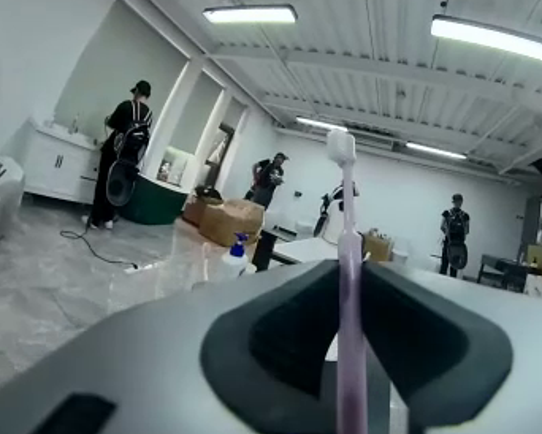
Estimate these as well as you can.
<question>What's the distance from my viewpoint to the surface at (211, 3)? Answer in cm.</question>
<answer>The camera is 230.0 centimeters from the surface at (211, 3).</answer>
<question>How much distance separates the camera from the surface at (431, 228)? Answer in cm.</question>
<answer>That's 418.6 centimeters.</answer>
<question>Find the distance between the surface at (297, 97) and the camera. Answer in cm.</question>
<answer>Roughly 433.1 centimeters.</answer>
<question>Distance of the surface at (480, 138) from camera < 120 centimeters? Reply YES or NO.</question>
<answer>NO</answer>
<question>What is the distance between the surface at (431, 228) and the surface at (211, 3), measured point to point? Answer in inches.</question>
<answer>I'd say 212.1 inches.</answer>
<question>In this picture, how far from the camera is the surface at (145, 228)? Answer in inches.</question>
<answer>The depth is 126.8 inches.</answer>
